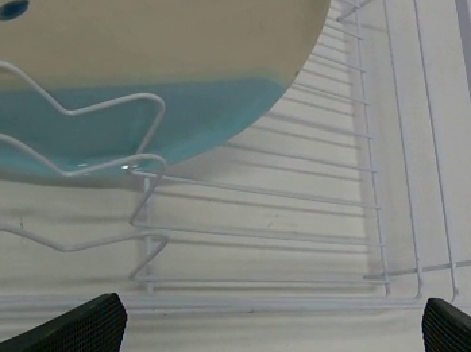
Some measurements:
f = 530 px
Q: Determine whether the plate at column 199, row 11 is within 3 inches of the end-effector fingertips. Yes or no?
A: no
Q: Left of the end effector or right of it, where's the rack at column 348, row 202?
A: right
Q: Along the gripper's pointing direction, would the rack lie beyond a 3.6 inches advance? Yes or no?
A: yes
